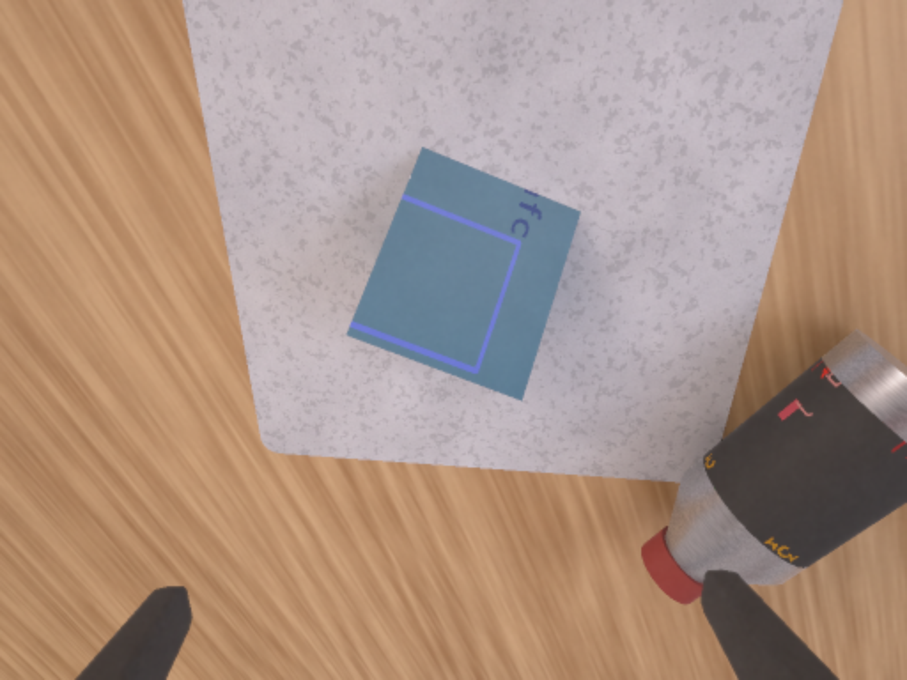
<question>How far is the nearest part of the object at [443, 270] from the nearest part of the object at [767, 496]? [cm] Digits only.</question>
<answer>8.9</answer>
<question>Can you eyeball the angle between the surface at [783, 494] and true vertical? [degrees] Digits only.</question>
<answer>51</answer>
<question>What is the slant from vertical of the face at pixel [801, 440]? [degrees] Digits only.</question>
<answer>29</answer>
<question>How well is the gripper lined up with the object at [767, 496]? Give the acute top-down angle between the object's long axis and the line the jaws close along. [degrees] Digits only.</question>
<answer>55</answer>
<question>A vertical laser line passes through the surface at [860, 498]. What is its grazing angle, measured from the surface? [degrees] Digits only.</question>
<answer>85</answer>
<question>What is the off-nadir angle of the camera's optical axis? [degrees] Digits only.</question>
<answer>29</answer>
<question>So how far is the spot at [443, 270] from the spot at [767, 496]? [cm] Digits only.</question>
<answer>14.3</answer>
